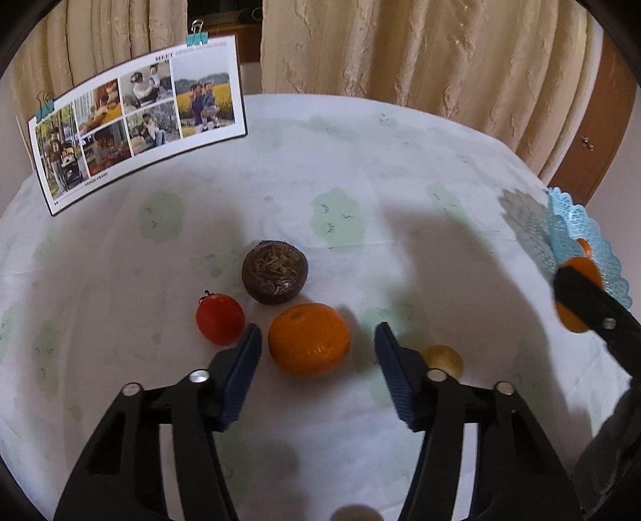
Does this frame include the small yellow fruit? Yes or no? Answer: Yes.
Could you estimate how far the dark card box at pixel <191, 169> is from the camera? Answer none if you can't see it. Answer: none
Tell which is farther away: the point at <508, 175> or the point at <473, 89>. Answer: The point at <473, 89>.
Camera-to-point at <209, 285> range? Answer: Roughly 15 cm.
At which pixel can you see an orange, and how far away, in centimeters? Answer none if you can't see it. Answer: <309, 340>, 10 cm
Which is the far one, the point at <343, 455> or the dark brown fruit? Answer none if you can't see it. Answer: The dark brown fruit.
